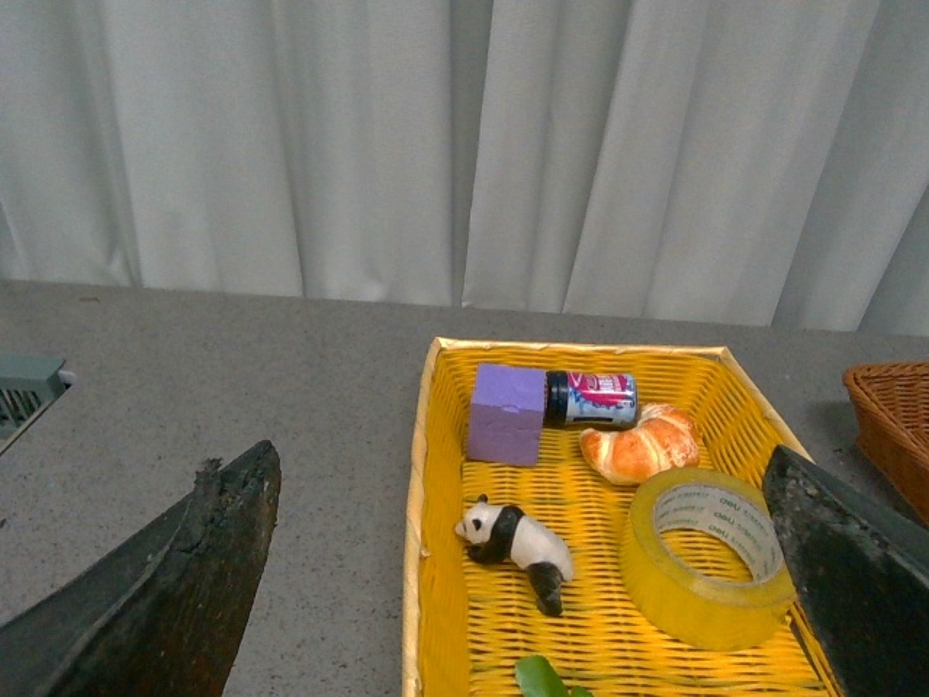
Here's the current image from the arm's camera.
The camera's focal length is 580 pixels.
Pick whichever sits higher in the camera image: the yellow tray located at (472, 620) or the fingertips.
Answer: The fingertips are higher in the camera image.
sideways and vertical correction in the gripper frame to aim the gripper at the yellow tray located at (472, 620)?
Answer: Move 0.4 centimetres left and 26.0 centimetres down.
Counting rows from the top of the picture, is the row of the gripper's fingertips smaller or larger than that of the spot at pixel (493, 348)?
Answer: The row number is larger for the gripper's fingertips.
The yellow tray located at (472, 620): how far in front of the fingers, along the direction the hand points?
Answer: About 15.3 centimetres along the axis.
